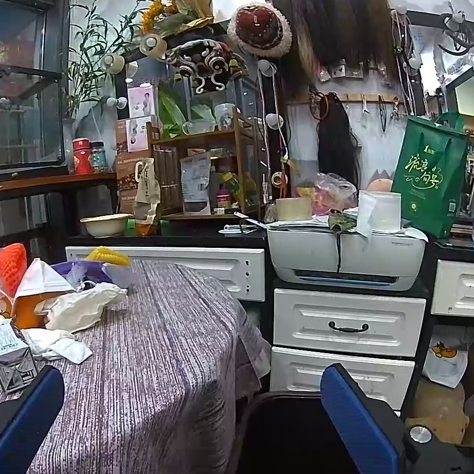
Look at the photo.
the white tissue at (73, 312) width, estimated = 5.1 cm
camera range to the white tissue at (73, 312) = 41.8 cm
